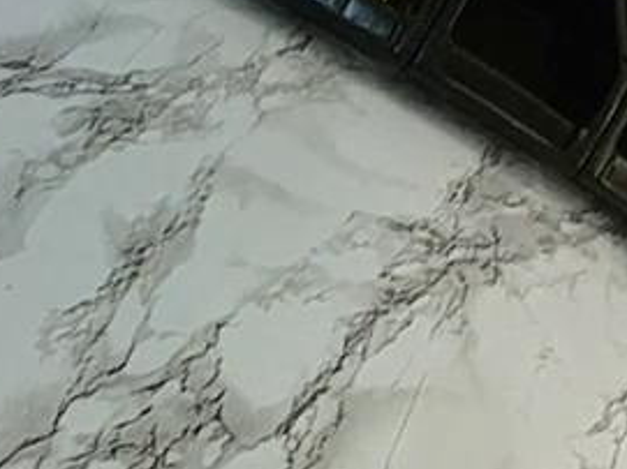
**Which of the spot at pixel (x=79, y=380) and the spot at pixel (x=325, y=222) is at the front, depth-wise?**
spot at pixel (x=79, y=380)

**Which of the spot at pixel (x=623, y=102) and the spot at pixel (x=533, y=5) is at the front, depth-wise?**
spot at pixel (x=623, y=102)

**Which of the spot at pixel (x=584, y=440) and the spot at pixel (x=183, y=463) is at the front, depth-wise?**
spot at pixel (x=183, y=463)

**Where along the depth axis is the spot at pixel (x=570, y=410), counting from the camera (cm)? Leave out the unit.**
38.9

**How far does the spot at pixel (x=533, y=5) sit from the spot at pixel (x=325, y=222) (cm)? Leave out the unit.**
27.6

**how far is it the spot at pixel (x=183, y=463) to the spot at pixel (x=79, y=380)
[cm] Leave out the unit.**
5.1

